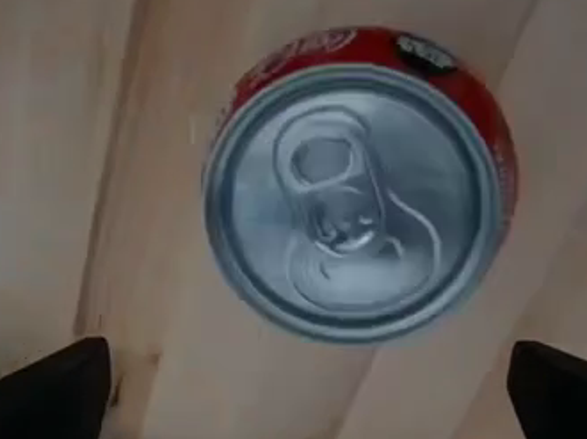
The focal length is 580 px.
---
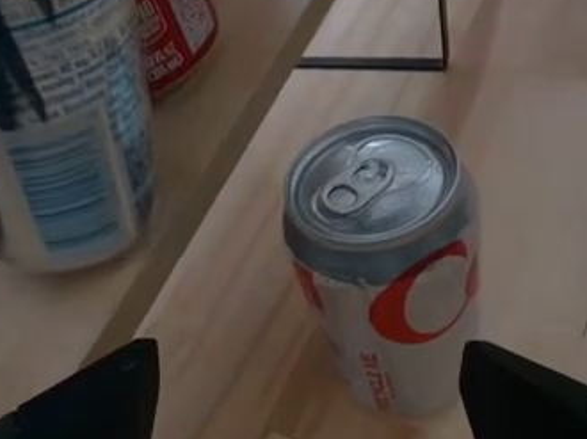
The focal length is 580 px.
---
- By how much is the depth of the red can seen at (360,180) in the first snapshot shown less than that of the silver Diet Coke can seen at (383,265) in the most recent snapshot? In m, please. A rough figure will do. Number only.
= 0.07
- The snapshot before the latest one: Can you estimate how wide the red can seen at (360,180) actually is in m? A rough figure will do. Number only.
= 0.06
